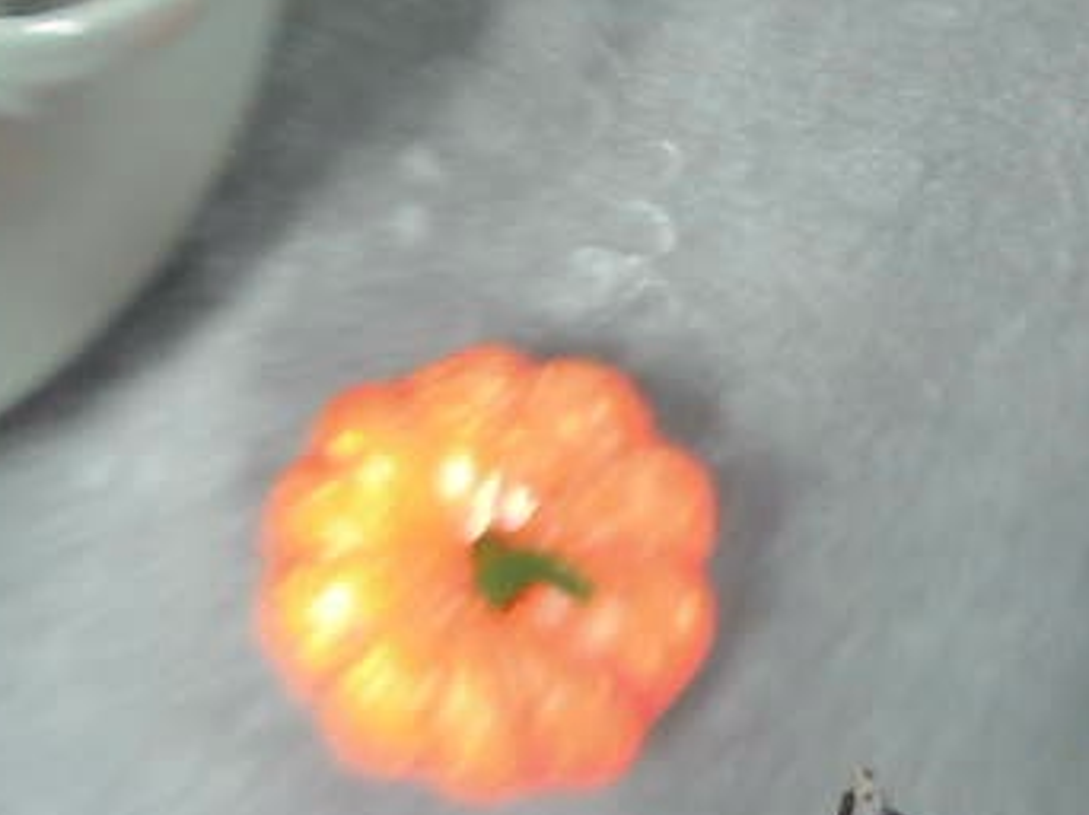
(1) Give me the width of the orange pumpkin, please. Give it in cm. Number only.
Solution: 7.7
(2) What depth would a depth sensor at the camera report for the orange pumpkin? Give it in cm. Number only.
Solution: 24.2
